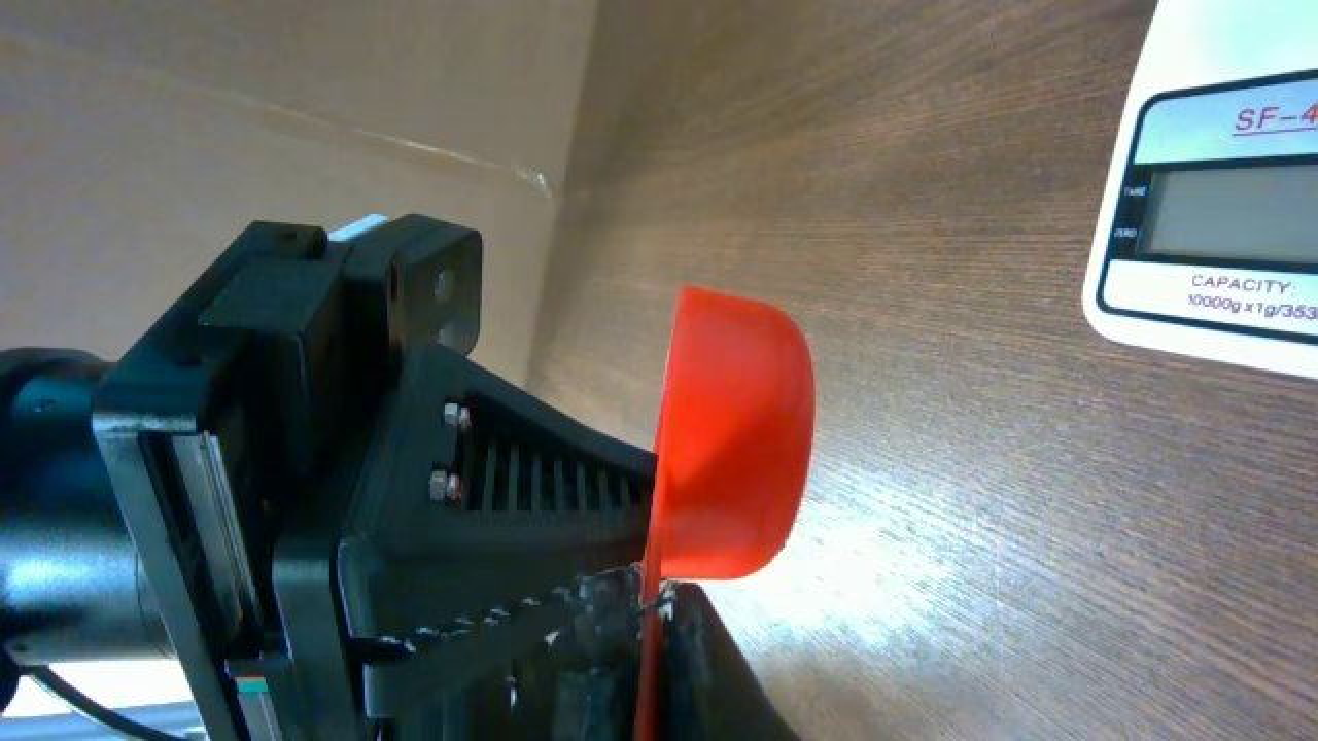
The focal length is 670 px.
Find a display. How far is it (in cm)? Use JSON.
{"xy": [1228, 213], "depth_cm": 15.4}
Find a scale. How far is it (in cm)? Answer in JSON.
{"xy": [1201, 278], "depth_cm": 15.8}
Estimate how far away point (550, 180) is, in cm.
85.6
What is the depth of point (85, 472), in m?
0.105
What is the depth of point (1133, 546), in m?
0.179
